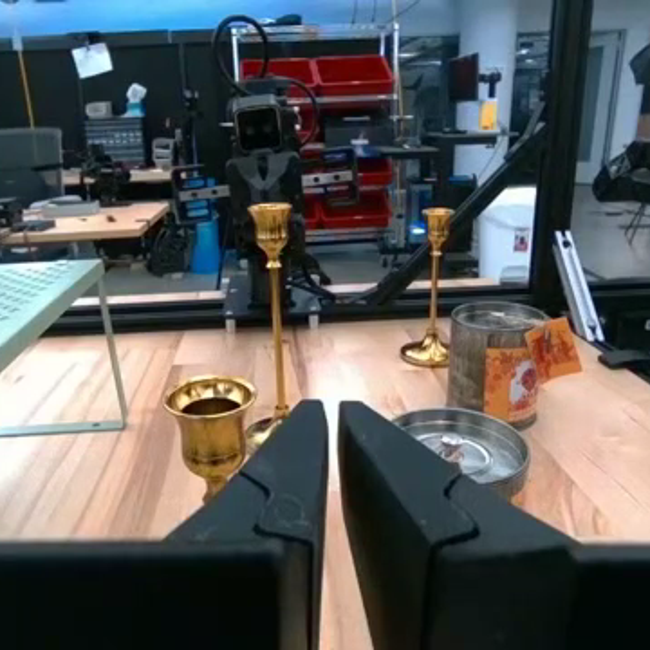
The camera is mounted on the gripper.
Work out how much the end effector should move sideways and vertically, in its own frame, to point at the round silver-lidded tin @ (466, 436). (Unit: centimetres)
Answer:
right: 8.8 centimetres, then down: 10.3 centimetres
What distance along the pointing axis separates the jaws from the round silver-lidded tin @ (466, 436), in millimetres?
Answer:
178 millimetres
